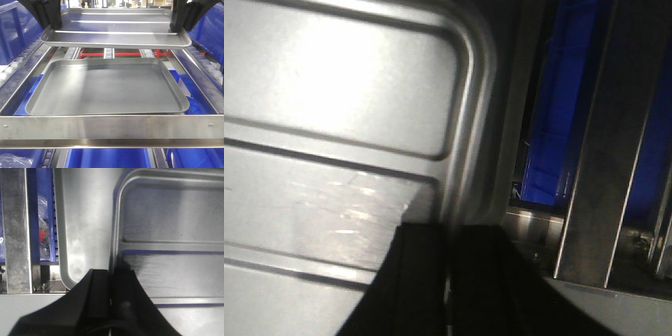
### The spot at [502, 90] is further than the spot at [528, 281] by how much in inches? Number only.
1.4

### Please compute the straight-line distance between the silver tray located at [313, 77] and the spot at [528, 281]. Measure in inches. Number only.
3.2

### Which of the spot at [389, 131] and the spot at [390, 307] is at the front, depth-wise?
spot at [390, 307]

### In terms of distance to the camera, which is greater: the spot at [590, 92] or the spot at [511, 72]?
spot at [590, 92]

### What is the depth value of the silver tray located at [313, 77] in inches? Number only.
4.5

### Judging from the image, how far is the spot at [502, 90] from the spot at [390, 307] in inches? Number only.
2.9

